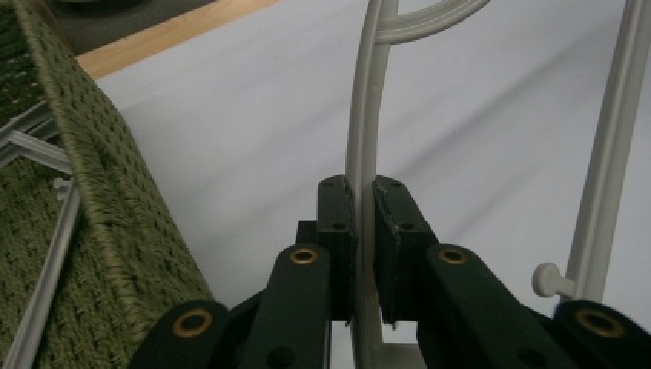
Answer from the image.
(1) So how far away from us is point x=407, y=216 in this picture in mm? No need to be exact. Reply in plain English.
Solution: Maybe 83 millimetres.
(2) What's the distance to point x=370, y=160 from the camera position in mm? No need to be exact. Reply in plain English.
Solution: I'd estimate 103 millimetres.
(3) How much more depth does point x=246, y=28 have than point x=574, y=180 in mm? No need to be exact. Reply in plain English.
Solution: Around 135 millimetres deeper.
(4) Camera-to-point x=504, y=226 range in mm? No need to be exact. Reply in plain English.
Solution: Looks like 258 millimetres.
